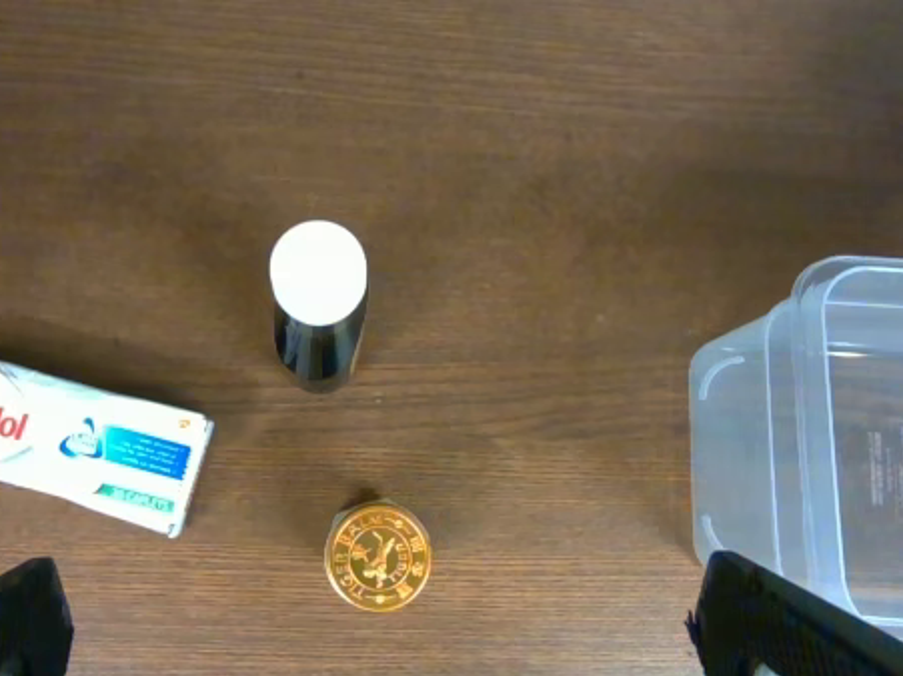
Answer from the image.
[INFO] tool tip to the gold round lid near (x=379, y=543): 152 millimeters
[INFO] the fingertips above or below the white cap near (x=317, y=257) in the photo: below
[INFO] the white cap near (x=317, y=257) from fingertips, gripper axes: left 21 millimeters; up 13 millimeters; forward 124 millimeters
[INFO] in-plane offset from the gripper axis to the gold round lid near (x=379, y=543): left 3 millimeters; down 96 millimeters
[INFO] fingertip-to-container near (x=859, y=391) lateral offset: right 237 millimeters
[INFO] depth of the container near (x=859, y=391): 324 millimeters
